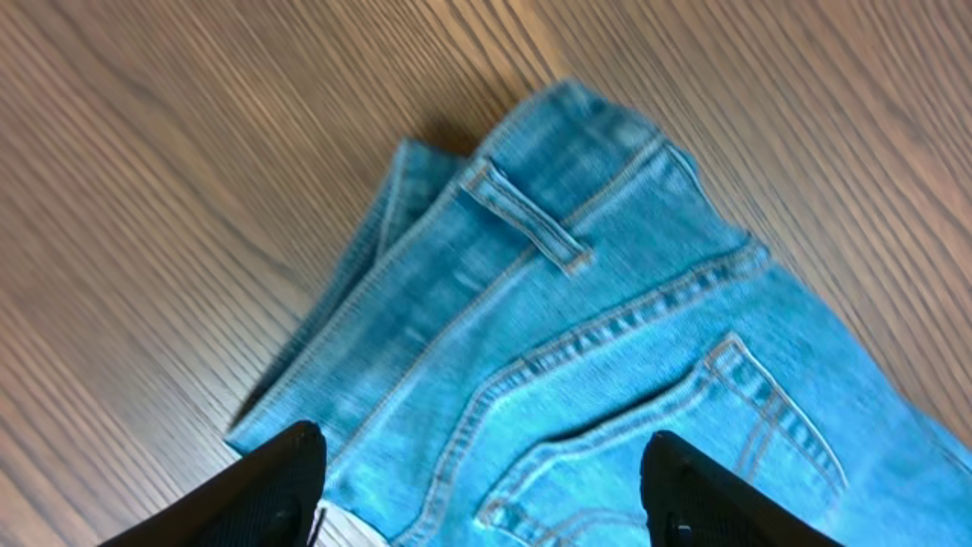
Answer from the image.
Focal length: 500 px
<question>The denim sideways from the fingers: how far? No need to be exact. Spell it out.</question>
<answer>right by thirty-three millimetres</answer>
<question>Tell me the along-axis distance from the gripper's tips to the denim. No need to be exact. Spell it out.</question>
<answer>one hundred thirty-five millimetres</answer>
